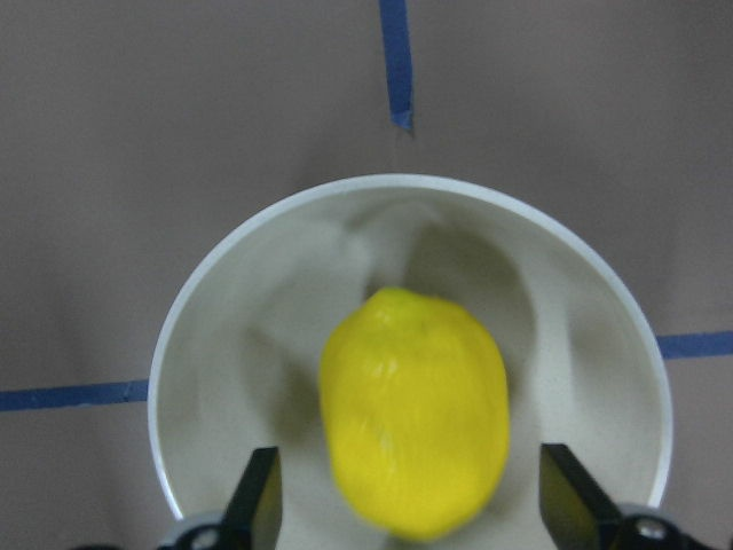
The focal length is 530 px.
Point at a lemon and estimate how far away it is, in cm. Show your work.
Position in the image: (415, 413)
Edge pixels: (321, 414), (510, 414)
Size in pixels = 510 − 321 = 189 px
Real size ≈ 6.5 cm
Depth = focal length × real size ÷ size in pixels = 530 × 6.5 ÷ 189 = 18.2 cm
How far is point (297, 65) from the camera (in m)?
0.21
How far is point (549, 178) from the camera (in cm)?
20.3
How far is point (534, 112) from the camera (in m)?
0.20
